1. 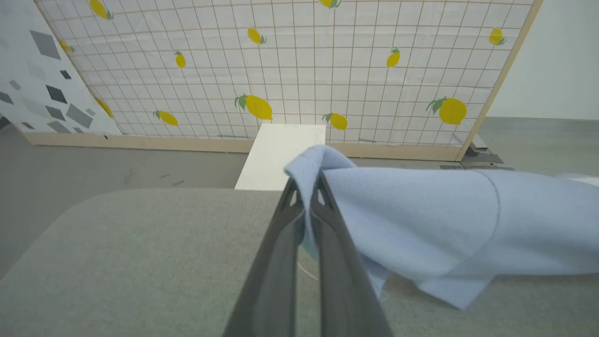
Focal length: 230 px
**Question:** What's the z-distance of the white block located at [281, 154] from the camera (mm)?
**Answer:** 626 millimetres, roughly.

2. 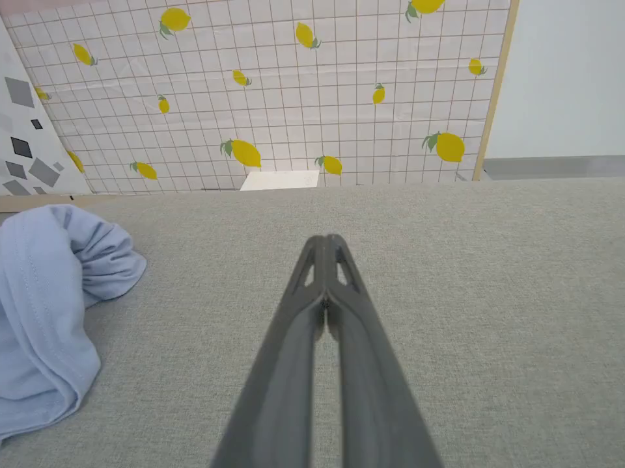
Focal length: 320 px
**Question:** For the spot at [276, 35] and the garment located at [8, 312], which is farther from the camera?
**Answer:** It's the spot at [276, 35].

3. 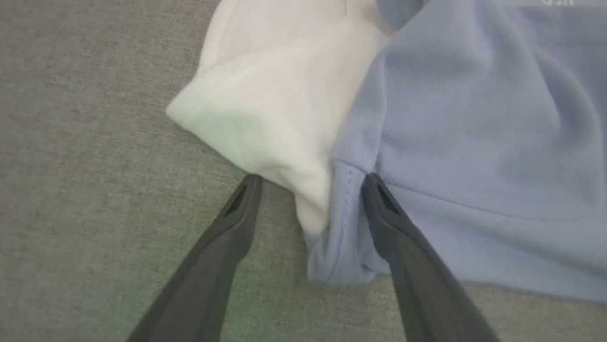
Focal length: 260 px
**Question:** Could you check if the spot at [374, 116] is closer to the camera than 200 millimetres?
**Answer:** yes

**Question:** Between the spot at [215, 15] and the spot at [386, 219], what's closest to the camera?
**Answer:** The spot at [386, 219] is closest.

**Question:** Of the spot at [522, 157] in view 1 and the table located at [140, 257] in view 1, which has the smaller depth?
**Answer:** It looks like the table located at [140, 257] in view 1 is nearer.

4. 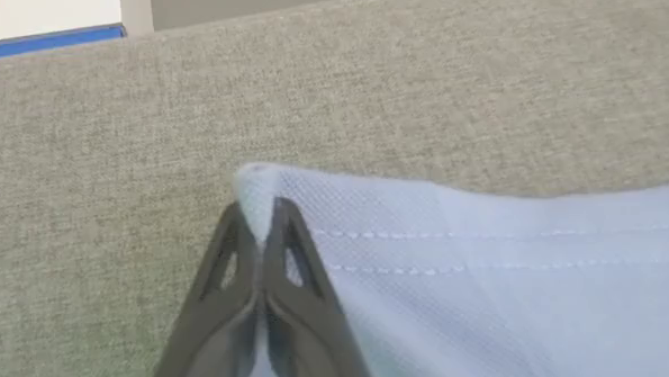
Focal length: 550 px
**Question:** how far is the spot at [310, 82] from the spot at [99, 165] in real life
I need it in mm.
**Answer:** Close to 54 millimetres.

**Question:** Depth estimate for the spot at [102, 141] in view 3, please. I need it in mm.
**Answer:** Maybe 99 millimetres.

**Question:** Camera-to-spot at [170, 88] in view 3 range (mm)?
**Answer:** Its depth is about 107 millimetres.

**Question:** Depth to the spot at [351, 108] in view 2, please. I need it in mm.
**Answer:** Somewhere near 790 millimetres.

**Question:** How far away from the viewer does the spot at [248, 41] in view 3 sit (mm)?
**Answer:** The depth is 116 millimetres.

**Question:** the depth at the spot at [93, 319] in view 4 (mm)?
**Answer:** Roughly 103 millimetres from the viewpoint.

